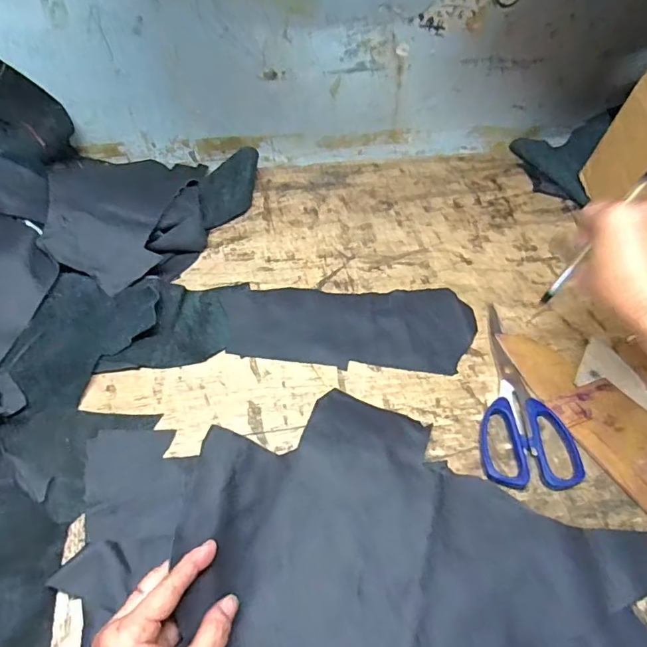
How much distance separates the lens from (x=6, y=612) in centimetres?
33.3

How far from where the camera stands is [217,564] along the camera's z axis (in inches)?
13.39

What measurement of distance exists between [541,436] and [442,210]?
0.293 m

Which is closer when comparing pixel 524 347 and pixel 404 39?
pixel 524 347

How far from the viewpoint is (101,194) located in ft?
1.649

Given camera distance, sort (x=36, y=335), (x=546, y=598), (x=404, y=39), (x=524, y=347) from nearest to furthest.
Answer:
(x=546, y=598)
(x=36, y=335)
(x=524, y=347)
(x=404, y=39)

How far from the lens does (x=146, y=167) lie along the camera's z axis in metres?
0.552

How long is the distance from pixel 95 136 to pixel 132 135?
1.63 inches

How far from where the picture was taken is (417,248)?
1.861ft

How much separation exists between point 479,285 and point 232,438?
0.313 metres

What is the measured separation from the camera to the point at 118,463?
1.323ft

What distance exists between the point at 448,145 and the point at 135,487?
0.562 m

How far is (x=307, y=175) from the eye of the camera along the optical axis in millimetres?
634

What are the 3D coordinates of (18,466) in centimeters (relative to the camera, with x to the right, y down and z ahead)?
(-23.4, 11.0, 38.2)

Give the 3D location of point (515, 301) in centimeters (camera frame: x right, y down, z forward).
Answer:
(20.3, -2.4, 53.0)

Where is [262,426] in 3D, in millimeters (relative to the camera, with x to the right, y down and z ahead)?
(-53, 89, 431)

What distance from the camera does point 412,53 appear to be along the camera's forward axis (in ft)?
1.859

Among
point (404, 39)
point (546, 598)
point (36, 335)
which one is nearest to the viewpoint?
point (546, 598)

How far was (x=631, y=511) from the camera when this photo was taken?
0.405 meters

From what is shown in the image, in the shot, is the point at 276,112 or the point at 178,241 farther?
the point at 276,112

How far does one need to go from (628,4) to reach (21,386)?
0.752 metres

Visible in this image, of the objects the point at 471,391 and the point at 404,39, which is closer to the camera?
the point at 471,391

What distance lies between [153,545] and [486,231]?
474mm
